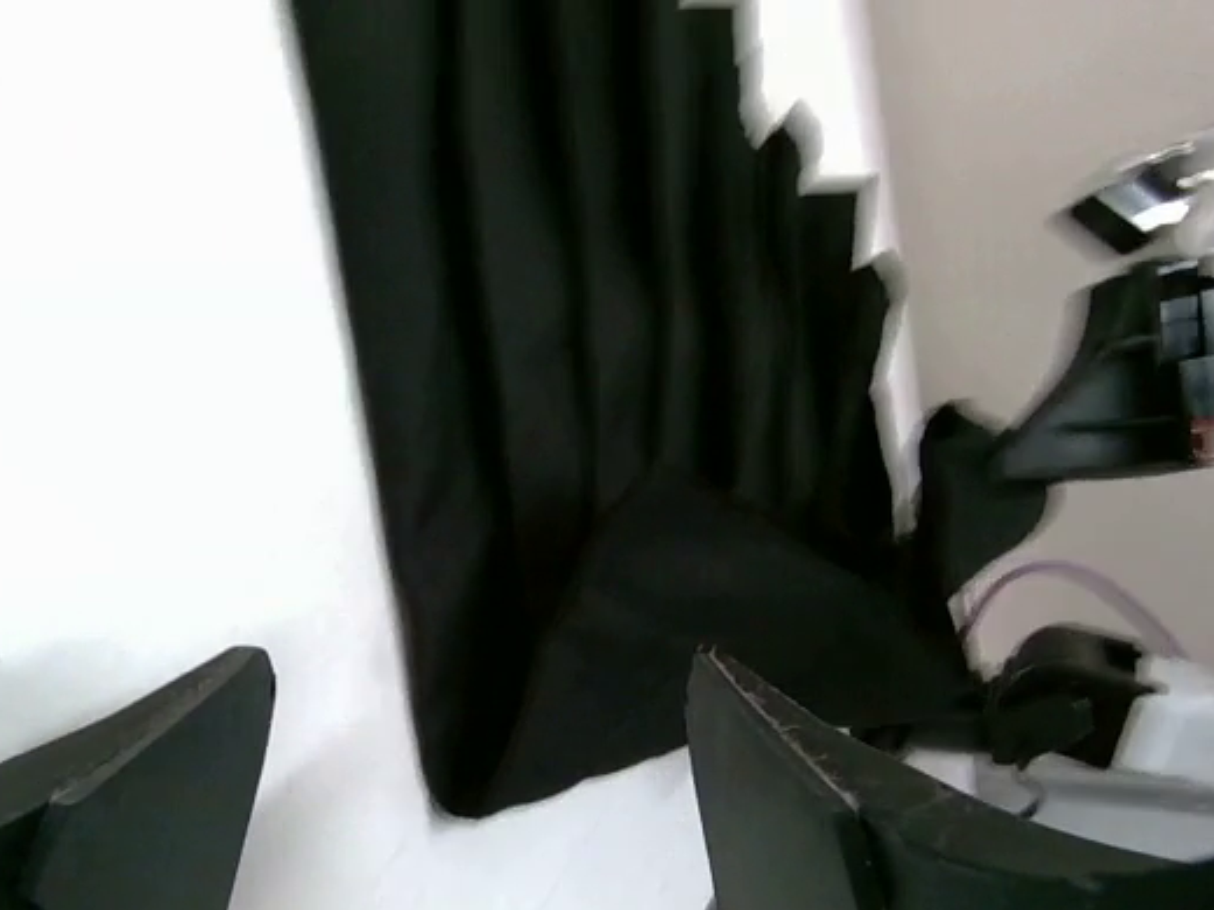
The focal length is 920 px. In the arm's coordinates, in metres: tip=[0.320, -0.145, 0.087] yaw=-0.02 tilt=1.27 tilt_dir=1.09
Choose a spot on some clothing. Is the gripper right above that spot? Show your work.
Clothing: pixel (596, 446)
Where the gripper would land: (181, 677)
Gap right in the picture ≈ 0.139 m
Gap up in the picture ≈ 0.080 m
Picture right, in the arm's axes = (cos(yaw), sin(yaw)) = (cos(-0.02), sin(-0.02)) = (1.000, -0.020)
Picture up, in the arm's axes = (-sin(yaw), cos(yaw)) = (0.020, 1.000)
Move = gap right × picture right + gap up × picture up = 0.139 × (1.000, -0.020) + 0.080 × (0.020, 1.000) = (0.141, 0.077) m
Target = tip + move = (0.320, -0.145) + (0.141, 0.077) = (0.461, -0.068) m
Length of the move = √(0.141² + 0.077²) = 0.161 m
Lined up (within 0.02 m)? 0.161 ≥ 0.02, so no
